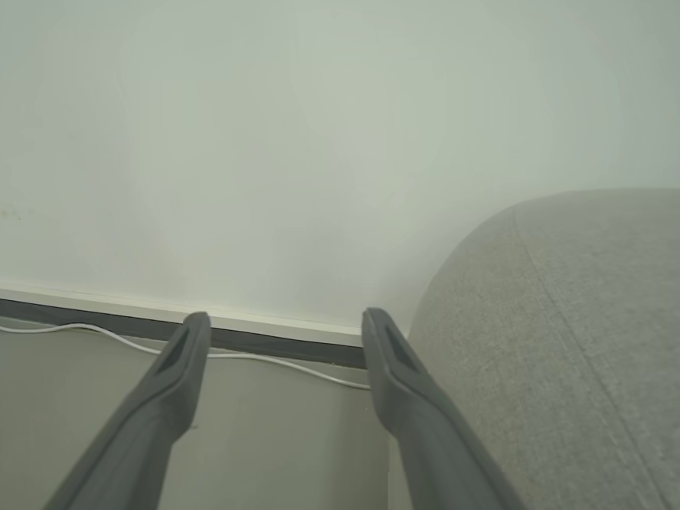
Point to the dark skirting.
column 266, row 340
From the camera, how far is pixel column 631, row 47?
14 inches
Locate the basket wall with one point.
Not in this picture
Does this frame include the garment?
No
Depth-wise, pixel column 638, row 320 or pixel column 374, row 30: which comes first?
Pixel column 638, row 320
